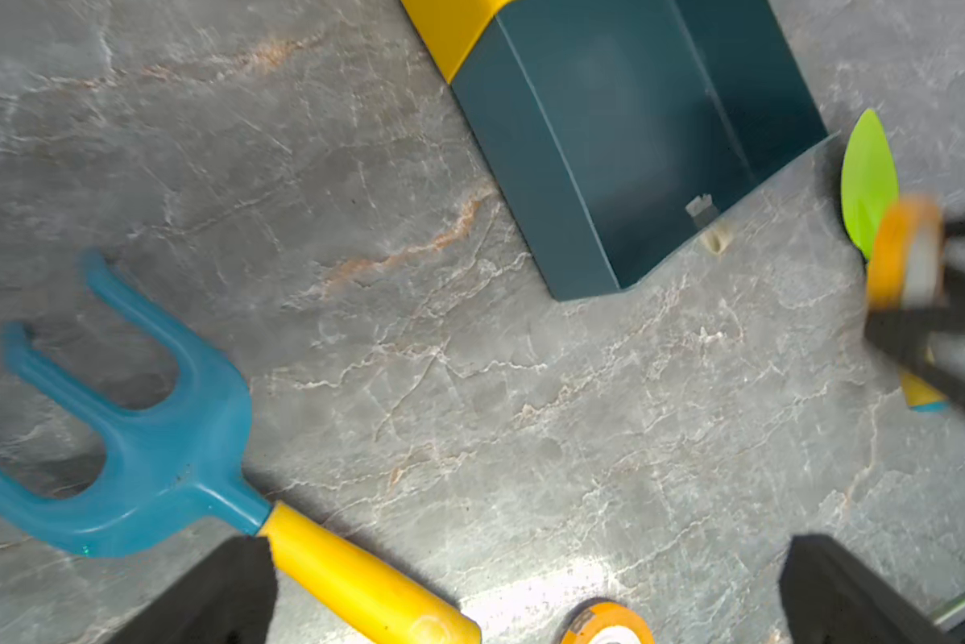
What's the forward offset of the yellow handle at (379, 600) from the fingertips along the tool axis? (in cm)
6.9 centimetres ahead.
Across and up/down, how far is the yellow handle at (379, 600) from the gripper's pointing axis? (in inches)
Go 2.1 inches left and 4.7 inches down.
